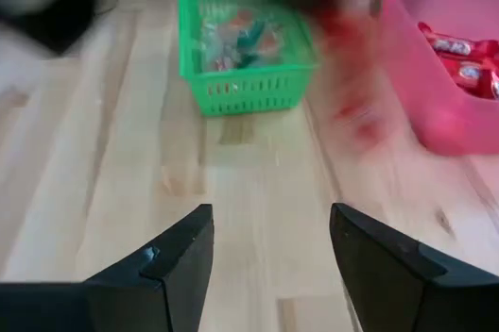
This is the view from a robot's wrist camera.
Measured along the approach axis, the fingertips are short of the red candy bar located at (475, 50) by 232 millimeters.
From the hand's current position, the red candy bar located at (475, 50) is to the right.
